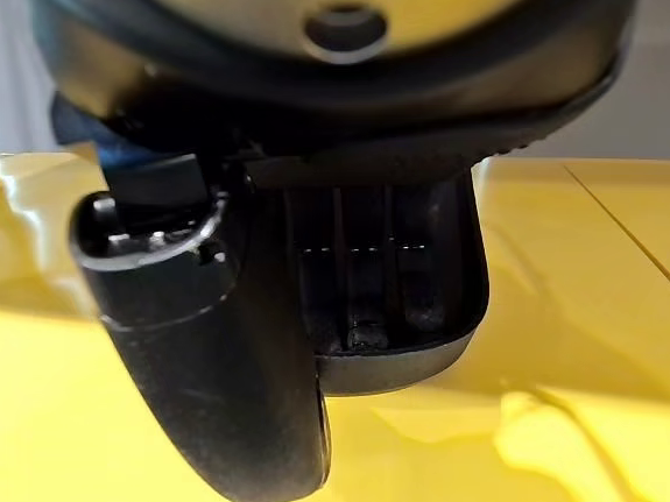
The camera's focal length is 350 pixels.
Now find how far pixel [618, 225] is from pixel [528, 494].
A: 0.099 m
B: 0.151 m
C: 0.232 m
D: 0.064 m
C
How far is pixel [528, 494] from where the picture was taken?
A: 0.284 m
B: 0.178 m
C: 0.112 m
C
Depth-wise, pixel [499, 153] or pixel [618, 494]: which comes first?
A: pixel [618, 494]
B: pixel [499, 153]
B
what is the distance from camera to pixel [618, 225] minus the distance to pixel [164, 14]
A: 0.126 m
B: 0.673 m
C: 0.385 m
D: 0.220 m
D
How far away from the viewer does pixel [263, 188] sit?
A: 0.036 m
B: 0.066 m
B
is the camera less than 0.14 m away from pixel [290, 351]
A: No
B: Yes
B
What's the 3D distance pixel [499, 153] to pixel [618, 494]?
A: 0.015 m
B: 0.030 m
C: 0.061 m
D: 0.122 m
D
